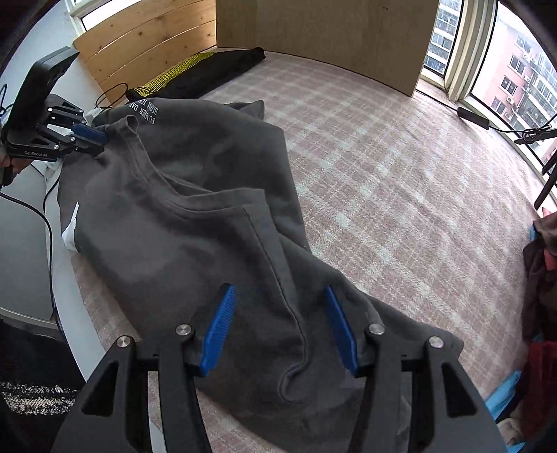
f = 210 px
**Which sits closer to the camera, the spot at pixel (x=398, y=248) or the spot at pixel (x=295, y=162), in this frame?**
The spot at pixel (x=398, y=248).

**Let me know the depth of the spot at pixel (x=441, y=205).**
About 18.0 centimetres from the camera.

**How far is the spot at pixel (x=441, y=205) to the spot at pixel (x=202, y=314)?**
My estimate is 23.7 centimetres.

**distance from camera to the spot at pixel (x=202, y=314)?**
Depth: 8.8 centimetres.

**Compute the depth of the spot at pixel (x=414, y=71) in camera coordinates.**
Close to 22.7 centimetres.

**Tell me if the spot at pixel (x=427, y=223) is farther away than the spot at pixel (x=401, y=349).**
yes

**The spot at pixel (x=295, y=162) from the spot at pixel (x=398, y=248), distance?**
13.2 centimetres or so.

